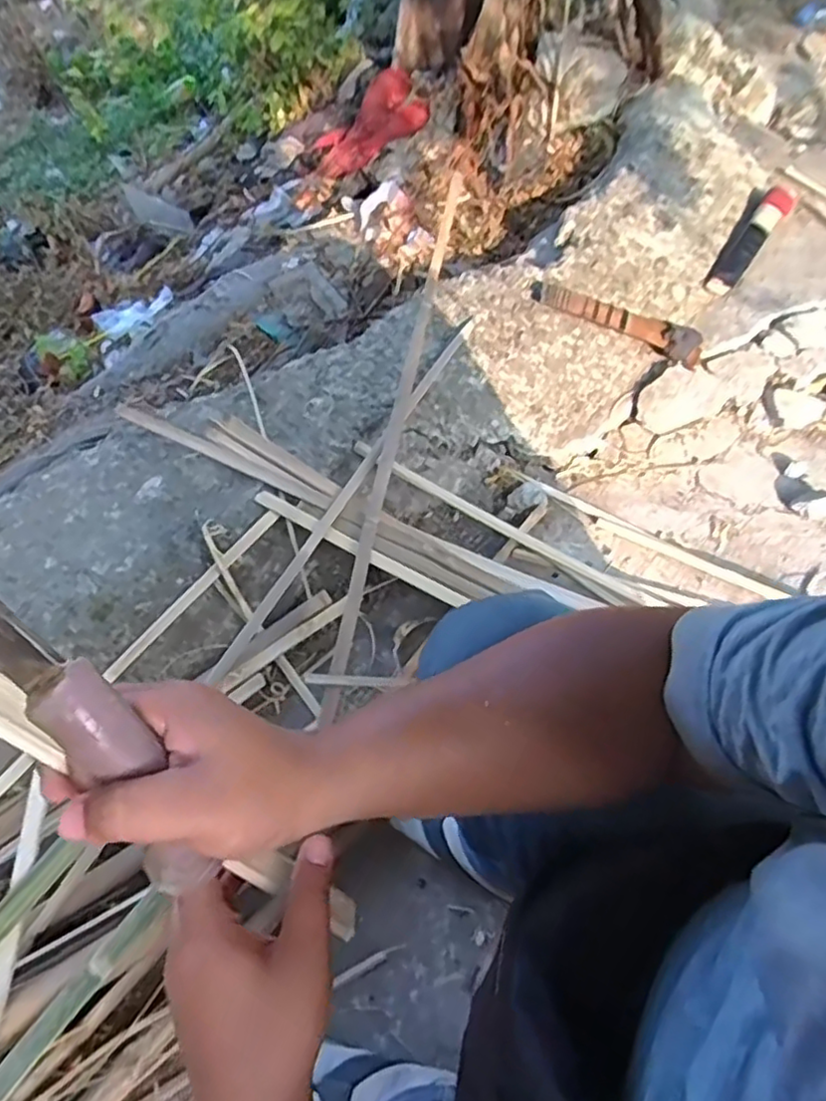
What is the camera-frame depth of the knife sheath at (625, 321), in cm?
122.1
